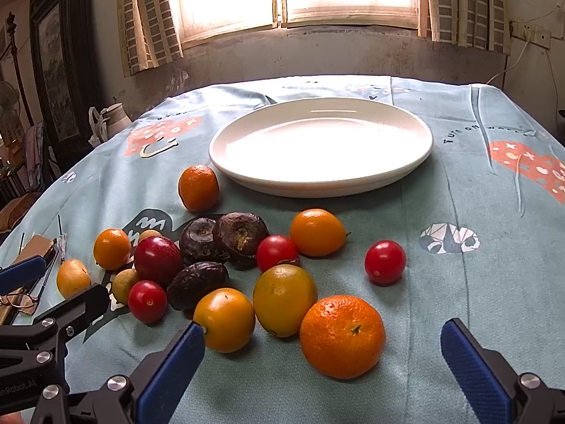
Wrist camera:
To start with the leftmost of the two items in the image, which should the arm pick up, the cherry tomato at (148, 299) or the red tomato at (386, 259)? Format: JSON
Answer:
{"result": "the cherry tomato"}
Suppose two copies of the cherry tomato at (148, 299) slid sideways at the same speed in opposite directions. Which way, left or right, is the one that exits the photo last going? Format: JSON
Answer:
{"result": "right"}
